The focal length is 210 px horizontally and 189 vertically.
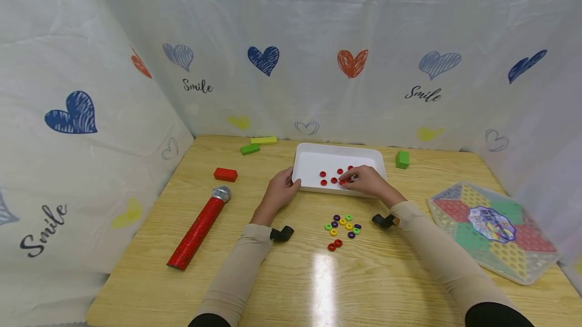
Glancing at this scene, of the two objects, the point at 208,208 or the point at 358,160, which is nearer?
the point at 208,208

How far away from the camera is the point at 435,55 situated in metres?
0.479

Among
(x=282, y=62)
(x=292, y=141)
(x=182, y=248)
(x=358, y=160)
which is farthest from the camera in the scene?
(x=292, y=141)

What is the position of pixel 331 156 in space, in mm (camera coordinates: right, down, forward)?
(120, -26, 667)

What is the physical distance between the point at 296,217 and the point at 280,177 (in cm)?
12.4

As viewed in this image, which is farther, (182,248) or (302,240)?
(302,240)

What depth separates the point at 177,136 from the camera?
650mm

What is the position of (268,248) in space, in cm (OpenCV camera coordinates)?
(-5.4, 20.8, 46.7)

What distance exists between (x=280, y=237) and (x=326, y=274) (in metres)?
0.133

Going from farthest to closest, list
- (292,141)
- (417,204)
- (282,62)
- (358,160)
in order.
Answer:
(292,141), (358,160), (417,204), (282,62)

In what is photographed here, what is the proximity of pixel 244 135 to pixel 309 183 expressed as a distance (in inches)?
12.23

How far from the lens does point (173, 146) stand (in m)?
0.633

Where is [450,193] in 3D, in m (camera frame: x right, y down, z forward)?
(0.452, 0.095, 0.607)

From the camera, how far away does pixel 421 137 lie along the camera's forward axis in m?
0.714

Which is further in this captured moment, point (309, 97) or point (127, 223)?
point (309, 97)

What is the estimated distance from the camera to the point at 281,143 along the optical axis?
2.454ft

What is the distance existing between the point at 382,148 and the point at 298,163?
33.3 cm

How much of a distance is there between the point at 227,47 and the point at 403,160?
0.607 meters

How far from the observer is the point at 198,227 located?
19.65 inches

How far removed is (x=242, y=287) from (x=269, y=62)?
1.804ft

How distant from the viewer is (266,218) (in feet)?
1.658

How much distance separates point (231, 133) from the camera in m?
0.746

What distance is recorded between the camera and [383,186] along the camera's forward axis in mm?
507
